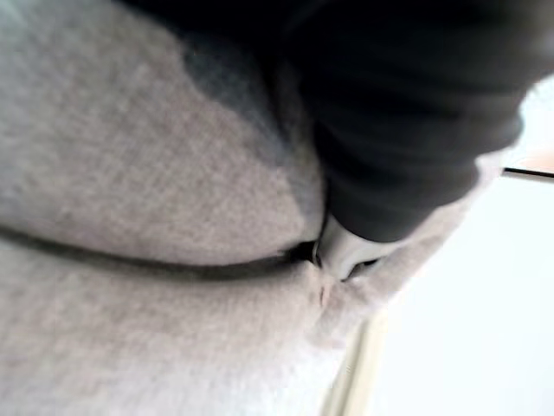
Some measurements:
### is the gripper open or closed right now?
can't tell from this view

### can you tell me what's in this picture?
it's a blurry close-up of soft grey fabric with a dark crease running across it, and a black ribbed thing with a pale tip reaching in from the top right.

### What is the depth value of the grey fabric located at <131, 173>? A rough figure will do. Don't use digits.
six centimetres

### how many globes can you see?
there aren't any globes in view.

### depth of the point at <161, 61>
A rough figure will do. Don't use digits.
five centimetres

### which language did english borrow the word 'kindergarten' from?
german

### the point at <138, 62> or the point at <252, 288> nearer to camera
the point at <138, 62>

